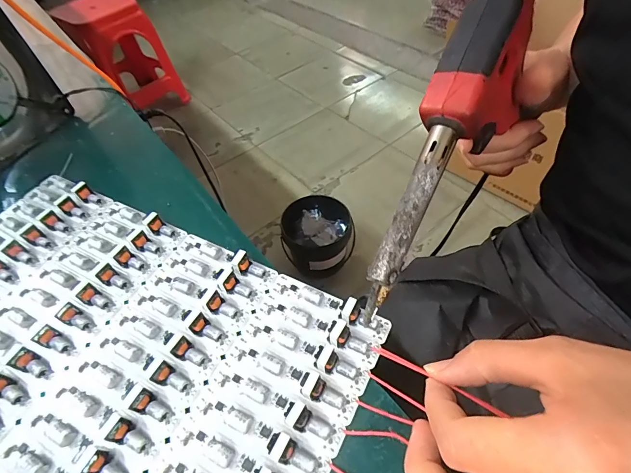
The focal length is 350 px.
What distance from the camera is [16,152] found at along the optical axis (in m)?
0.33

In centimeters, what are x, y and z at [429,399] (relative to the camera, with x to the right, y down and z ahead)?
(5.1, 7.2, 15.6)

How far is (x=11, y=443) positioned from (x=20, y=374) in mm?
34

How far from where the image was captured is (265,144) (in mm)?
1508

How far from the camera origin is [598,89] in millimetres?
205

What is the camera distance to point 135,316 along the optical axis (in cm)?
21.4

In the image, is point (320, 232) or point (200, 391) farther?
point (320, 232)

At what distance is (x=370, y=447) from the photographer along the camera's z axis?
0.17 meters

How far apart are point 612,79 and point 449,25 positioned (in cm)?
202.5

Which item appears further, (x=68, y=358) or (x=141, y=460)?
(x=68, y=358)

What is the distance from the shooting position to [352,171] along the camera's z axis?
134.3cm

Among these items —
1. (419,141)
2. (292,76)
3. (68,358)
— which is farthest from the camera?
(292,76)

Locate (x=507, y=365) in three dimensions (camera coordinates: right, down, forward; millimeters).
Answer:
(81, 54, 148)

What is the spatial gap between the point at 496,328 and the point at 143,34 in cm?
209.9

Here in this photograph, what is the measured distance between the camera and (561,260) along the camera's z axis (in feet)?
0.88

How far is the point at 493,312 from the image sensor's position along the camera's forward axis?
0.30 m

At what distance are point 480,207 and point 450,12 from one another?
127.7cm

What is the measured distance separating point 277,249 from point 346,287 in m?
0.27

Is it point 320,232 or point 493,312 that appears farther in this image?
point 320,232

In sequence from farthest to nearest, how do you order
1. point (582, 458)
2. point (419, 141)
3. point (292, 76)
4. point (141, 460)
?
point (292, 76) > point (419, 141) > point (141, 460) > point (582, 458)

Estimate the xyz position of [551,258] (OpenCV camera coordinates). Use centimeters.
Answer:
(18.5, 1.7, 27.6)

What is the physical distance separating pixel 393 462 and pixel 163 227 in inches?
7.88

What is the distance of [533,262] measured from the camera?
0.28 meters
